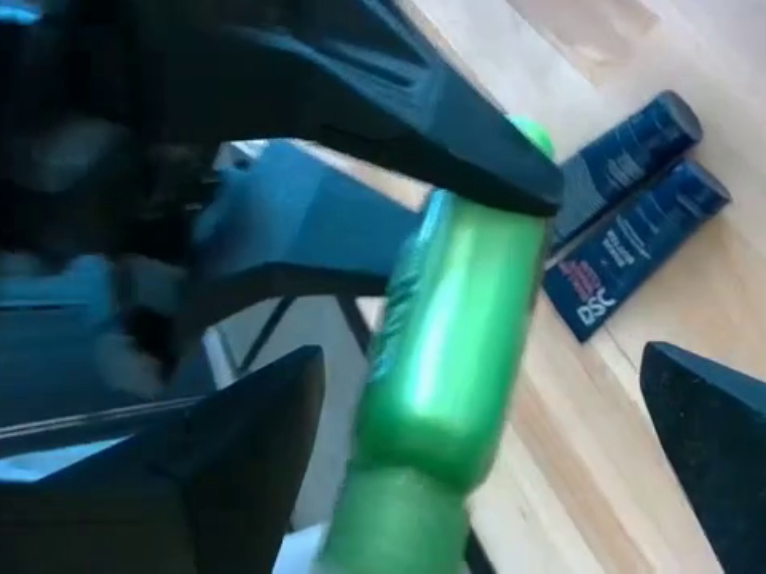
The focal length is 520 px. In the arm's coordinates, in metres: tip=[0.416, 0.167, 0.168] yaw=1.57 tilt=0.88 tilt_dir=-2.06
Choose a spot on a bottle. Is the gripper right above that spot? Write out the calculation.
Bottle: pixel (449, 334)
Where the gripper would land: (499, 376)
Error right in the image ≈ 0.008 m, after correcting for the viewing angle (in raw pixels, the point is left of the landing spot)
Error up in the image ≈ 0.010 m
Image right, in the arm's axes = (cos(yaw), sin(yaw)) = (cos(1.57), sin(1.57)) = (0.001, 1.000)
Image up, in the arm's axes = (-sin(yaw), cos(yaw)) = (-1.000, 0.001)
Move = error right * image right + error up * image up = 0.008 * (0.001, 1.000) + 0.010 * (-1.000, 0.001) = (-0.010, 0.008) m
Goal = tip + move = (0.416, 0.167) + (-0.010, 0.008) = (0.406, 0.175) m
Length of the move = sqrt((-0.010)^2 + 0.008^2) = 0.013 m
Lined up (within 0.02 m)? 0.013 < 0.02, so yes
